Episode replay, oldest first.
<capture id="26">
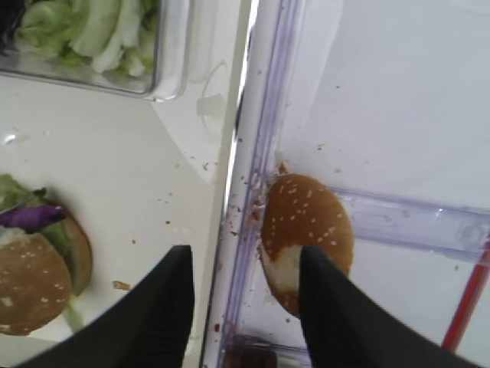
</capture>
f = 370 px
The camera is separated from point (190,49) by 23 centimetres.
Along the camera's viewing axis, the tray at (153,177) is 25 centimetres out.
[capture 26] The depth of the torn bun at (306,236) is 19 centimetres.
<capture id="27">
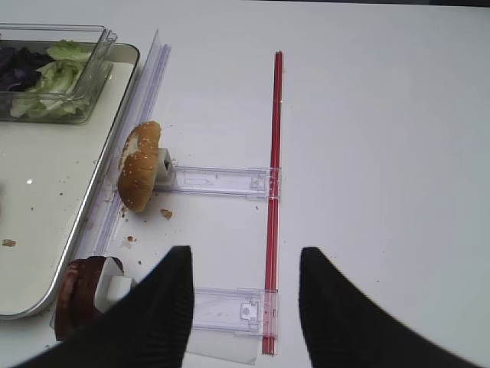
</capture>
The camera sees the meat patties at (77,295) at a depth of 28 centimetres.
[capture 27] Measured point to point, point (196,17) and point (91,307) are 47 centimetres apart.
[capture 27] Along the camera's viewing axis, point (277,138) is 44 centimetres out.
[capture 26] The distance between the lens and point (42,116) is 25 centimetres.
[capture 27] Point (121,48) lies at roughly 51 centimetres from the camera.
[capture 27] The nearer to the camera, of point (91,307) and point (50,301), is point (91,307).
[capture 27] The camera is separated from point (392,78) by 51 centimetres.
